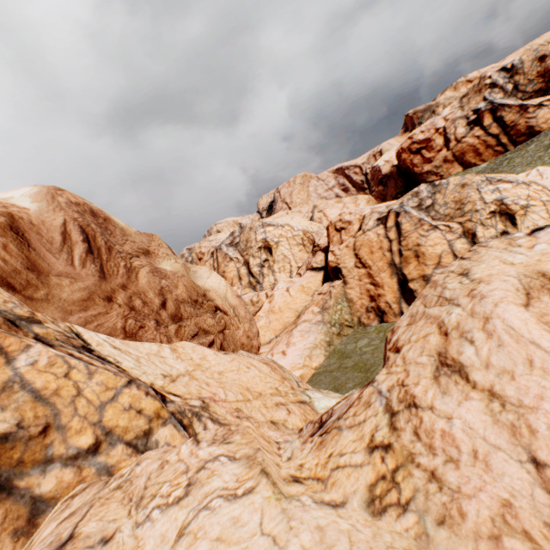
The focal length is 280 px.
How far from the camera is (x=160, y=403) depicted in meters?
6.29

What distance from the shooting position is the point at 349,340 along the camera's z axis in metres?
18.6

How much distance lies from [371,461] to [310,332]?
16.6m

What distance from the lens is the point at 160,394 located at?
24.1ft

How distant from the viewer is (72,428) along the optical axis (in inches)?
190

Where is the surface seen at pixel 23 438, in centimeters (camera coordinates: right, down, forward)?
(-389, 253, 426)

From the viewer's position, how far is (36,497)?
397cm

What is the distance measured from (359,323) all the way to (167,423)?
15891 mm

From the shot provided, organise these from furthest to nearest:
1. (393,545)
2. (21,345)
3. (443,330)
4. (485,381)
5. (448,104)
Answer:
(448,104) > (21,345) > (443,330) > (485,381) > (393,545)

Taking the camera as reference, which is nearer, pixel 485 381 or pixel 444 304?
pixel 485 381

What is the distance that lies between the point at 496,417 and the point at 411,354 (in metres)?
1.07

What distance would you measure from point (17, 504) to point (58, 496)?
0.48 metres

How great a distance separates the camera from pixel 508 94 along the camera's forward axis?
44719mm

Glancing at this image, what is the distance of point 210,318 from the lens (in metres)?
14.8

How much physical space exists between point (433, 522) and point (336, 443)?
1.24 metres

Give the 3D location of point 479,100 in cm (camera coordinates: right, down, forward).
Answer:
(3491, -2964, 4684)

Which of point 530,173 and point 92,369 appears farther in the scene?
point 530,173

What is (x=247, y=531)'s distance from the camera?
2387 mm

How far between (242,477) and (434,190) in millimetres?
21165

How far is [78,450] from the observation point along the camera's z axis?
4.69 metres

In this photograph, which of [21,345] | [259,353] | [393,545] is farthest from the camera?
[259,353]

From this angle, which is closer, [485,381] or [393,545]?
[393,545]

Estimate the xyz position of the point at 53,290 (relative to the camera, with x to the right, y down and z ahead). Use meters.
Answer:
(-7.25, 0.52, 9.02)
